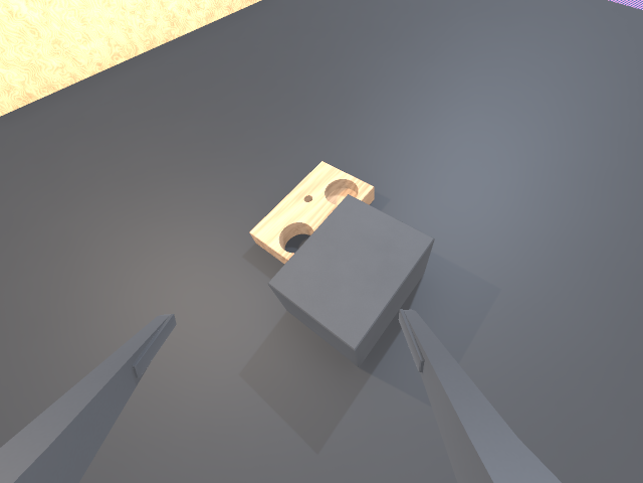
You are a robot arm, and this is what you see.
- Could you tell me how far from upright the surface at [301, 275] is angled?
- Around 90°
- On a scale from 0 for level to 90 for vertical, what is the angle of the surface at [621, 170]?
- Around 0°
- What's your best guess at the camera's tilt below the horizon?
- Around 57°
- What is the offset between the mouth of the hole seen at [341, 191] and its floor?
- Around 1.5 cm
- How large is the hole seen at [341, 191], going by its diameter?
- Around 3.5 cm
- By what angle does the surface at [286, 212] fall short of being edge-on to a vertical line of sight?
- Around 90°
